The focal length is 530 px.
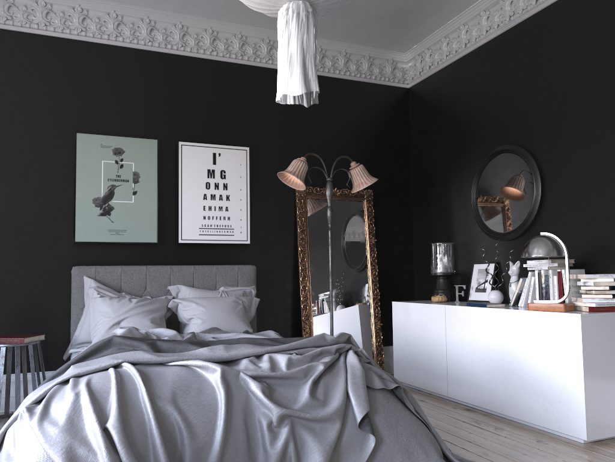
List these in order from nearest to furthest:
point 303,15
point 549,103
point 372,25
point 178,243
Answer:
point 303,15, point 549,103, point 178,243, point 372,25

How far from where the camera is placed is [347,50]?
6.32 metres

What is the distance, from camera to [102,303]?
464 centimetres

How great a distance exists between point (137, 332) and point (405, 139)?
166 inches

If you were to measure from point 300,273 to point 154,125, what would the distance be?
86.1 inches

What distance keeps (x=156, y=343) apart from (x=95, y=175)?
2522mm

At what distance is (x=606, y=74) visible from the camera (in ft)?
13.7

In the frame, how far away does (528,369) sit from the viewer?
402cm

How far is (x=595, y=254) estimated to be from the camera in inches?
167

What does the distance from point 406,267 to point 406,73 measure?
2420mm

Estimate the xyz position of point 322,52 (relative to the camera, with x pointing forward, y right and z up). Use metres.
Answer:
(6.21, 0.17, 2.21)

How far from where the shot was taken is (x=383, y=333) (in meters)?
6.35

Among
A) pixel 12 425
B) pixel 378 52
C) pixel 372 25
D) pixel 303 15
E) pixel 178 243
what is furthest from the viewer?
pixel 378 52

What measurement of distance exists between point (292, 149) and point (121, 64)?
199 cm

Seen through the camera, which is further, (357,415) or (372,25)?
(372,25)

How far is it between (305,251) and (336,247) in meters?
0.39

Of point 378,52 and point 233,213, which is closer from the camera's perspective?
point 233,213

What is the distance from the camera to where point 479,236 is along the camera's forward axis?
5.50 m

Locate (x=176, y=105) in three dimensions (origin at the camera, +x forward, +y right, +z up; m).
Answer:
(5.58, -1.37, 1.42)

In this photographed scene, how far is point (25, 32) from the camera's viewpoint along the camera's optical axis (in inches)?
199

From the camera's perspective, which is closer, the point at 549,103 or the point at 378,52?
the point at 549,103

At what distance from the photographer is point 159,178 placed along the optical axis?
17.9 feet

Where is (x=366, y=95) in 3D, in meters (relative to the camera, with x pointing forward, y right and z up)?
(6.49, 0.72, 1.77)
